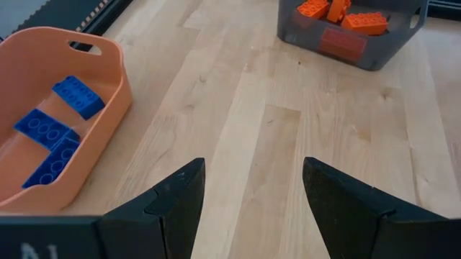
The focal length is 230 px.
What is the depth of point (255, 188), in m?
0.263
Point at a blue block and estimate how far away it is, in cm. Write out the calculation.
Pixel: (82, 99)
Edges: (70, 105), (87, 87)
Apparent span = sqrt((87 - 70)**2 + (105 - 87)**2) = 25 px
Actual span ~ 3.0 cm
Distance from the camera = focal length * actual span / apparent span = 230 * 3.0 / 25 = 27.6 cm
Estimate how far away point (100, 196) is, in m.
0.257
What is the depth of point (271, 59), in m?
0.369
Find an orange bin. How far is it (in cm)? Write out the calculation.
Pixel: (39, 57)
Edges: (65, 30), (65, 205)
Apparent span = 205 - 30 = 175 px
Actual span ~ 20.4 cm
Distance from the camera = focal length * actual span / apparent span = 230 * 20.4 / 175 = 26.8 cm
